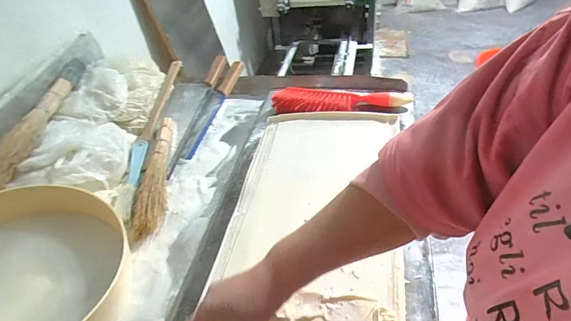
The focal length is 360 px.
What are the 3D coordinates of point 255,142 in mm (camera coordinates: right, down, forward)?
(-69, -40, 828)

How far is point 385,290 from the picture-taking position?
0.437m

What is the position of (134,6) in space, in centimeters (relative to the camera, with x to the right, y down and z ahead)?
(-47.5, -48.5, 114.5)

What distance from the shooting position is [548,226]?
0.196 m

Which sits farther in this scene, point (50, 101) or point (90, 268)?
point (50, 101)

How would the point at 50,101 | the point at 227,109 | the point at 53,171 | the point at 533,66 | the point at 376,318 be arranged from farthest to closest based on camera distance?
1. the point at 227,109
2. the point at 50,101
3. the point at 53,171
4. the point at 376,318
5. the point at 533,66

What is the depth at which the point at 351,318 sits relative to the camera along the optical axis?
1.362 ft

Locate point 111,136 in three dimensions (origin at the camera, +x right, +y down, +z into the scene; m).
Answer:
(-0.377, -0.052, 0.786)

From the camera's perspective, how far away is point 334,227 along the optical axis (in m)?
0.357

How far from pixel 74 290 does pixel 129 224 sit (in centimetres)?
13.6

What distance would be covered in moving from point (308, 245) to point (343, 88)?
677 millimetres

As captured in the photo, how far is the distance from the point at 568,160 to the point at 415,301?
37.3cm

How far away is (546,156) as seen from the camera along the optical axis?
21.7cm

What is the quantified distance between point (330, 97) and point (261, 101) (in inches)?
8.73

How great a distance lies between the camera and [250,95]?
1046 millimetres

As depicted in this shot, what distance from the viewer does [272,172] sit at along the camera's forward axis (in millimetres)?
620

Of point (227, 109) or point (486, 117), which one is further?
point (227, 109)

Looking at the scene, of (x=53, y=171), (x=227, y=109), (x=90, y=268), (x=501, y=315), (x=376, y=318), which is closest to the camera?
(x=501, y=315)

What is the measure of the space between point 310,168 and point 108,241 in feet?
1.250

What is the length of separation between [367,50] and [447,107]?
8.013 feet

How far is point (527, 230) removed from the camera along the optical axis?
0.211 meters

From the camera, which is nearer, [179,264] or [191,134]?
[179,264]

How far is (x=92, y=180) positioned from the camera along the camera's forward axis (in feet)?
2.362
